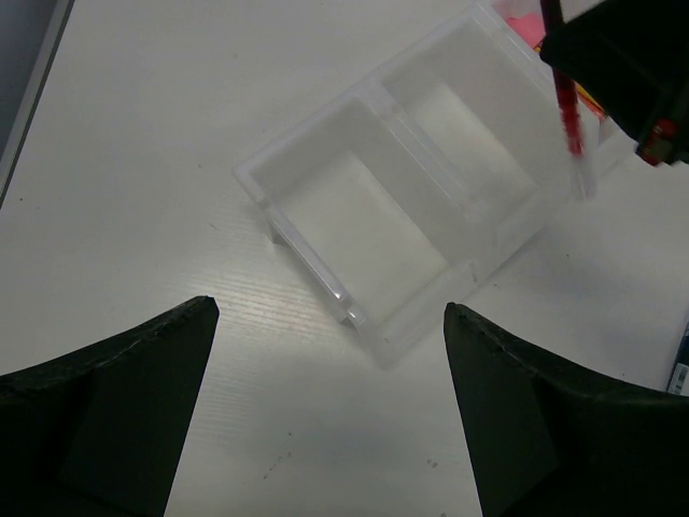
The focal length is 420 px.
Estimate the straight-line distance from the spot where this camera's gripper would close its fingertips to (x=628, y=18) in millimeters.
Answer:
170

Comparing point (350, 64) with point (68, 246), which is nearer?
point (68, 246)

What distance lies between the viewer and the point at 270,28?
405 millimetres

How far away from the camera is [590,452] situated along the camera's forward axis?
0.060m

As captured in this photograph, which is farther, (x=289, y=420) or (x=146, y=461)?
(x=289, y=420)

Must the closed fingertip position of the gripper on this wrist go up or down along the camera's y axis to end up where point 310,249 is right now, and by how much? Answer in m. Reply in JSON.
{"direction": "up", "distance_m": 0.026}

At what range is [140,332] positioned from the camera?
10.7 cm

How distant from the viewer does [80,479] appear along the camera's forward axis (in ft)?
0.250

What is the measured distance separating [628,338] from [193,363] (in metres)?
0.395

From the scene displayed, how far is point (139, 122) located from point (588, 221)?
1.390ft

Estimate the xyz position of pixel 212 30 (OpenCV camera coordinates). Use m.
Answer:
(-0.125, -0.220, 0.398)

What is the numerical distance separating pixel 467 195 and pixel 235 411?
0.246m

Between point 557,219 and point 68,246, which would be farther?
point 557,219

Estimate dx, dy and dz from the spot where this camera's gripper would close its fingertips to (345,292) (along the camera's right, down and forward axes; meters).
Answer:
(0.006, 0.004, 0.138)

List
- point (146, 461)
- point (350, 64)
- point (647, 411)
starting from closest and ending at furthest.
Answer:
point (647, 411), point (146, 461), point (350, 64)

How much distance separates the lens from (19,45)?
0.388 meters

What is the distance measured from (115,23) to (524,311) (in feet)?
1.509

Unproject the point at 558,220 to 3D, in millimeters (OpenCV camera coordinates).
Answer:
(201, -40, 396)

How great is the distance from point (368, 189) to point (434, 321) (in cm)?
13.1

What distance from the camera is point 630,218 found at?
403 mm

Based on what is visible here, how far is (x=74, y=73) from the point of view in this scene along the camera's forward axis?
37.7 centimetres

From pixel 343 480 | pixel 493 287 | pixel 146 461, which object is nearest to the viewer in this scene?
pixel 146 461

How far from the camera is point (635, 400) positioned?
6.1cm

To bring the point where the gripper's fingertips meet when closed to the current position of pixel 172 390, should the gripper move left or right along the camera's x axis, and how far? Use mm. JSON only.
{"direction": "left", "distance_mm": 41}

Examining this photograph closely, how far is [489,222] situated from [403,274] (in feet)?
0.298

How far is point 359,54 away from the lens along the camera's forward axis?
0.408m

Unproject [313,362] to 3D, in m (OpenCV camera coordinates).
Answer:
(-0.025, 0.083, 0.350)
